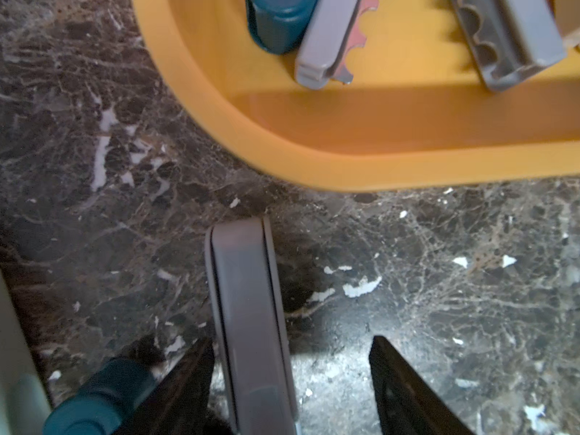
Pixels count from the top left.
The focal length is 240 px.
[INFO] the point at (128, 334) depth value: 0.120 m
[INFO] 3D dist the point at (128, 334) to the dark marble table at pixel (474, 282): 0.183 m
[INFO] distance between the point at (180, 150) and the point at (426, 355): 0.164 m
[INFO] depth to the dark marble table at pixel (474, 282): 0.136 m
